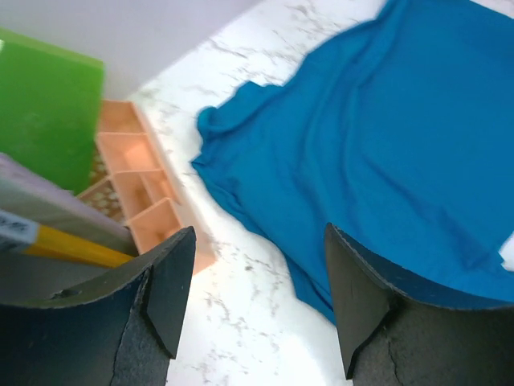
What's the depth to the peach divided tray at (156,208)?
Estimated at 0.417 m.
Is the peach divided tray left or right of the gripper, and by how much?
Approximately 0.138 m left.
